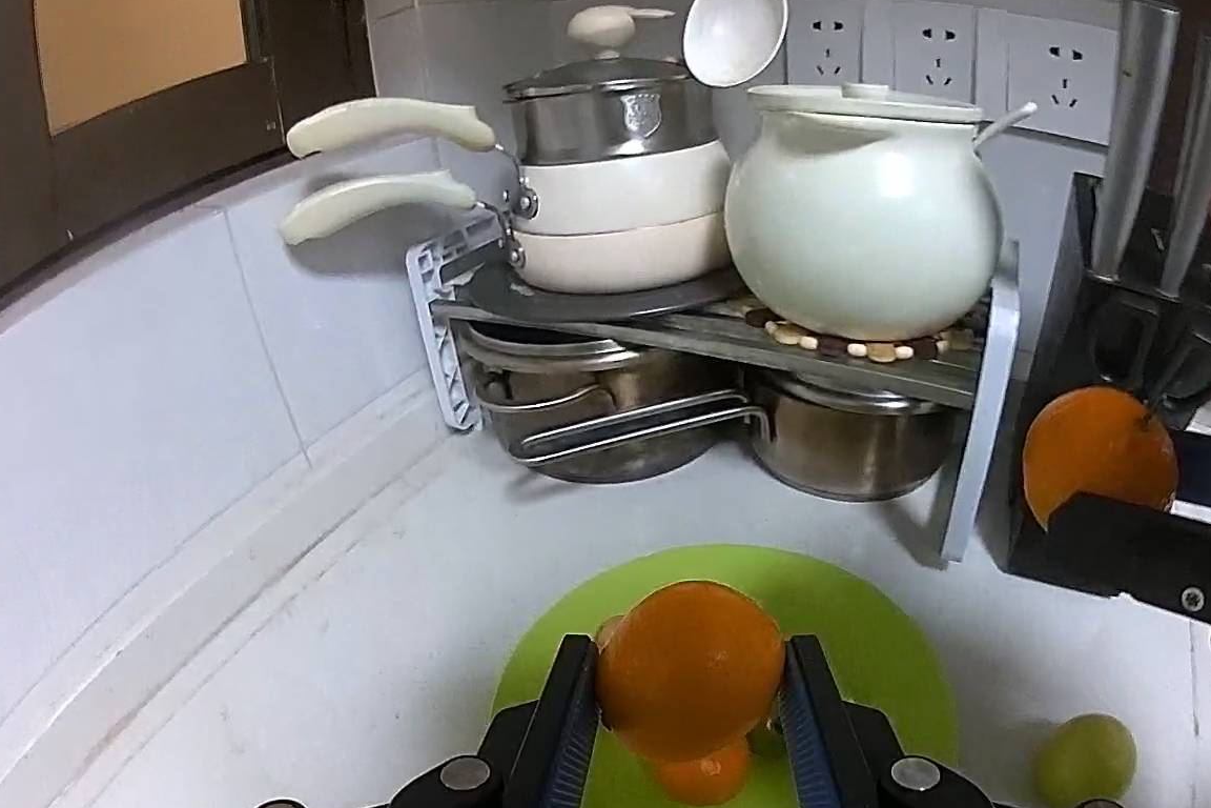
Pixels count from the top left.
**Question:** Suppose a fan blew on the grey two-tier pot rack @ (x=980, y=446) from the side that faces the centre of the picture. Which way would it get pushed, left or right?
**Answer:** right

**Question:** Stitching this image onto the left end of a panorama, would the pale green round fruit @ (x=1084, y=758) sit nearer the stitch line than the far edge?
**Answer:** yes

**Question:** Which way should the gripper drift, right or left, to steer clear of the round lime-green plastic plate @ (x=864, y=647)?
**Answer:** left

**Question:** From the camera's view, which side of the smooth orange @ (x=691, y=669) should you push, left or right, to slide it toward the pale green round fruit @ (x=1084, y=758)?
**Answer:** left

